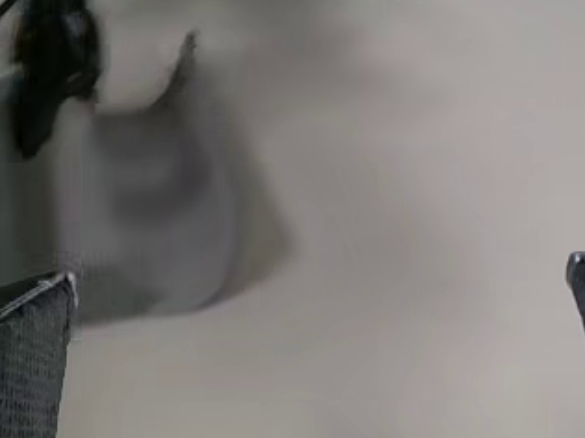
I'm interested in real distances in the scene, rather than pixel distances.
The distance from the spot at pixel [165, 230] to the spot at pixel [258, 302] is 62 mm.
The distance between the lens and the spot at pixel [278, 279] is 305 mm.
Taking depth into account, the spot at pixel [250, 252] and the spot at pixel [180, 294] are 38 mm apart.
The depth of the spot at pixel [258, 302] is 295 mm.
A string stretched from the spot at pixel [278, 279] to the spot at pixel [56, 342] would measure 216 mm.
Relative to the camera, the spot at pixel [56, 342] sits at a depth of 91 mm.
